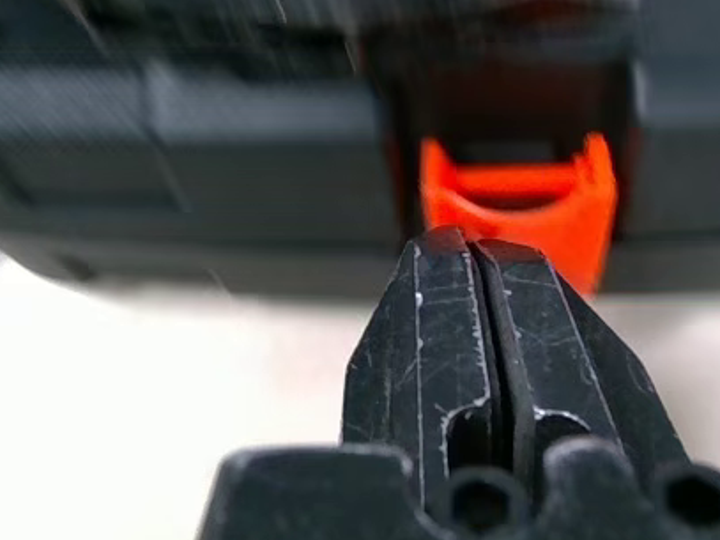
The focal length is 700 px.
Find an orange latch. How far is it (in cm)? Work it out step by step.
Location: (520, 195)
Endpoints: (425, 220), (614, 212)
Size in the image = sqrt((614 - 425)**2 + (220 - 212)**2) = 189 px
Actual size ~ 3.2 cm
Depth = focal length * actual size / size in the image = 700 * 3.2 / 189 = 11.9 cm
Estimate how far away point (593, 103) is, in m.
0.11
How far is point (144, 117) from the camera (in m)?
0.11
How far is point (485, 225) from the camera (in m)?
0.12
